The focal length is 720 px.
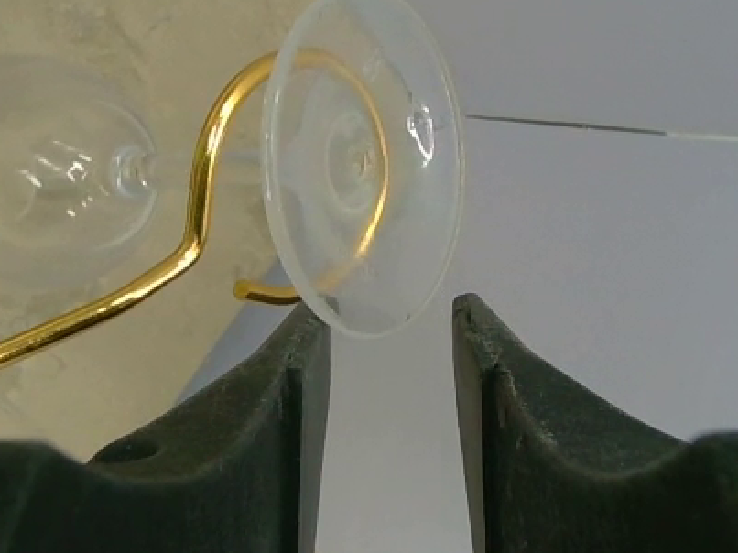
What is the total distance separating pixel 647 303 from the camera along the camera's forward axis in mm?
459

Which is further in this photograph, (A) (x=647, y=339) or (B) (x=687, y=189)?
(B) (x=687, y=189)

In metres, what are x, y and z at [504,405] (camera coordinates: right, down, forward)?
(0.016, 0.016, 0.088)

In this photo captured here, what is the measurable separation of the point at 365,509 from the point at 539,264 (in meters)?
0.205

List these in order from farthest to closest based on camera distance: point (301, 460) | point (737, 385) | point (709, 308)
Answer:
point (709, 308) > point (737, 385) > point (301, 460)

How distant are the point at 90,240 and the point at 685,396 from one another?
14.15 inches

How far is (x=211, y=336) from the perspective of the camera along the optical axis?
0.534 meters

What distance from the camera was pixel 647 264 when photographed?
0.476 meters

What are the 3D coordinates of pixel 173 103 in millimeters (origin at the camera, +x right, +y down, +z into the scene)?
(-127, -112, 464)

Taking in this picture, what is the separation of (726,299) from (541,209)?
153mm

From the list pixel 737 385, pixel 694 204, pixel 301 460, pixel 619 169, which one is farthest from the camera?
pixel 619 169

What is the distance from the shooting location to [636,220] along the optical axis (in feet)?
1.640

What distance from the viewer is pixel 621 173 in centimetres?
53.1

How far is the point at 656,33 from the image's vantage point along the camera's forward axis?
467 mm

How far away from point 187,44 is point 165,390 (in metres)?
0.236

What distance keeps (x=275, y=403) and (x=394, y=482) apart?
382 mm

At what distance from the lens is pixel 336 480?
472 millimetres

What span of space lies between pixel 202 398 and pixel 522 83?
0.526 meters

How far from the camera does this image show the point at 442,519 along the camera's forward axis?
1.407 ft

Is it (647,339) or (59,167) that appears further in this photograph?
(647,339)

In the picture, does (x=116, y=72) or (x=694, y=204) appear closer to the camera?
(x=116, y=72)

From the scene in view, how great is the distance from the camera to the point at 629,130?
1.818ft

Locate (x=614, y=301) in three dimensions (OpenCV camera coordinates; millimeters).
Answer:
(162, 16, 469)
